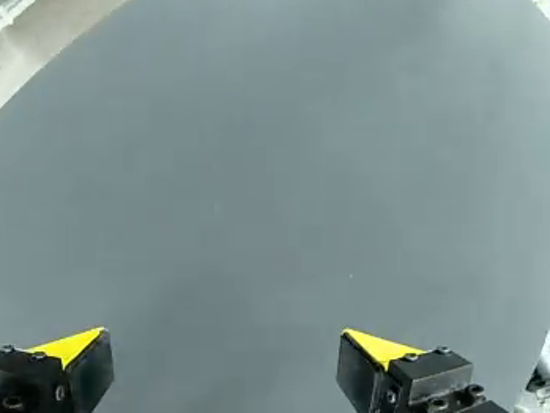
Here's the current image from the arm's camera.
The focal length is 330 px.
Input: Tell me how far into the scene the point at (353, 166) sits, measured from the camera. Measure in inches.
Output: Depth: 12.4 in.
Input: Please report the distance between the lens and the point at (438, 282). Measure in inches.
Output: 11.8 in from the camera.
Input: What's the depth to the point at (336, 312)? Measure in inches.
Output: Estimated at 11.0 in.
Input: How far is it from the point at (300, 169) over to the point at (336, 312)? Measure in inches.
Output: Somewhere around 5.2 in.
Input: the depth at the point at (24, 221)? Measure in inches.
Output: Somewhere near 10.2 in.
